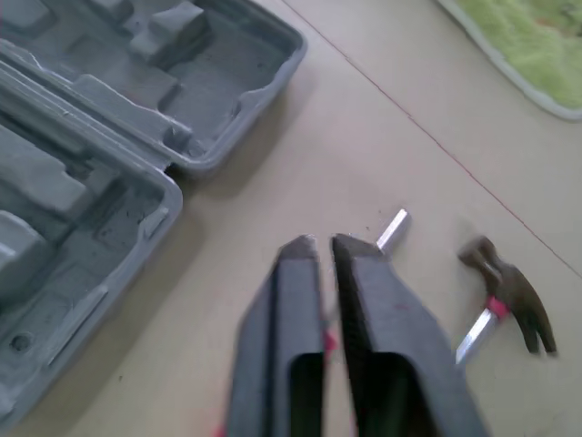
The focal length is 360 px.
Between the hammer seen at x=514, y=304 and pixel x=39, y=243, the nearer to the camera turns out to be pixel x=39, y=243.
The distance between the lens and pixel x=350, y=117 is 9 in.
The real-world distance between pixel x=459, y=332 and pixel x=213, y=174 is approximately 6 in.
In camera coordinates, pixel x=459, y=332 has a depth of 8 in.
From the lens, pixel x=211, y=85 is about 8 in away.
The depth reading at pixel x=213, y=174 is 8 in.
